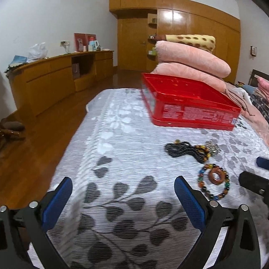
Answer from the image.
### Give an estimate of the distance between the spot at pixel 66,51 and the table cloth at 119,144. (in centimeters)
It comes to 234 cm.

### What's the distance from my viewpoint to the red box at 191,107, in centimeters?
Roughly 23 cm from the viewpoint.

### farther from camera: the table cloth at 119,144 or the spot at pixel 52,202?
The table cloth at 119,144 is farther.

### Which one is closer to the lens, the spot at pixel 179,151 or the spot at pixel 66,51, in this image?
The spot at pixel 179,151, I think.

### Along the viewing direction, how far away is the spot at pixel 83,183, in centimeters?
I'd estimate 14 cm.

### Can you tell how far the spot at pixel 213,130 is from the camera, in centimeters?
The camera is 26 cm from the spot at pixel 213,130.

